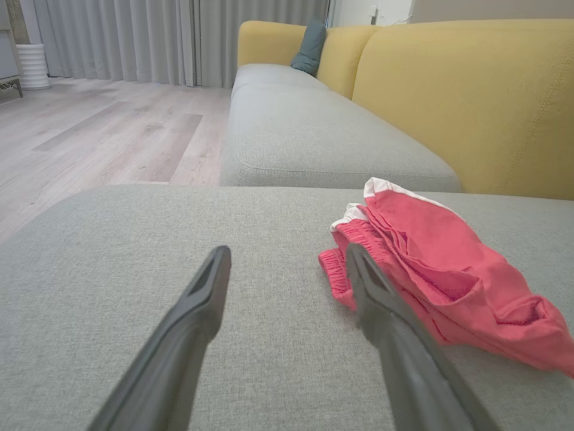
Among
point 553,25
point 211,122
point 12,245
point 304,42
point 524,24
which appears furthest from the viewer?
point 304,42

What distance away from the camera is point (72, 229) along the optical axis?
31.6 centimetres

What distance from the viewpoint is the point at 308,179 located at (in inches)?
24.20

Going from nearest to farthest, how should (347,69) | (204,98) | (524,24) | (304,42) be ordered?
1. (524,24)
2. (347,69)
3. (304,42)
4. (204,98)

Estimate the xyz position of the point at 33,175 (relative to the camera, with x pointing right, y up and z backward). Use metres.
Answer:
(-1.056, 0.169, -1.189)

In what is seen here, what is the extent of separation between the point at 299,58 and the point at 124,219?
92.54 inches

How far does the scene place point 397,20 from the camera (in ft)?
5.813

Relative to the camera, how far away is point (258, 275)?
0.263 meters

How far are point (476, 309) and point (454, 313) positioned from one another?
1.2 cm

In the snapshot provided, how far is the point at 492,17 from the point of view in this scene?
3.459 feet

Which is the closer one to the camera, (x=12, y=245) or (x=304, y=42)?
(x=12, y=245)

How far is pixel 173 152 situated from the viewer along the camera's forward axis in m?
1.547

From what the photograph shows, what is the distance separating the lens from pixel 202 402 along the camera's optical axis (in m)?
0.169

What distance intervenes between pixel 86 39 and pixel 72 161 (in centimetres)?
264.9

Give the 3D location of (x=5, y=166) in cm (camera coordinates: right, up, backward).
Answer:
(-122.3, 21.3, -122.4)

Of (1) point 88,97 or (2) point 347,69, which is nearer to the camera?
(2) point 347,69

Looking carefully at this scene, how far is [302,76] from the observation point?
6.296ft

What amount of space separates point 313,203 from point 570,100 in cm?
56.6

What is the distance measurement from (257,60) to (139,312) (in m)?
2.779

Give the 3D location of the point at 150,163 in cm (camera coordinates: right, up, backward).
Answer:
(-64.8, 24.6, -139.6)

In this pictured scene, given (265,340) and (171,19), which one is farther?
(171,19)

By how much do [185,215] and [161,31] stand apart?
360.9 centimetres

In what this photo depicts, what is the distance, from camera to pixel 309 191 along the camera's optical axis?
0.452 m
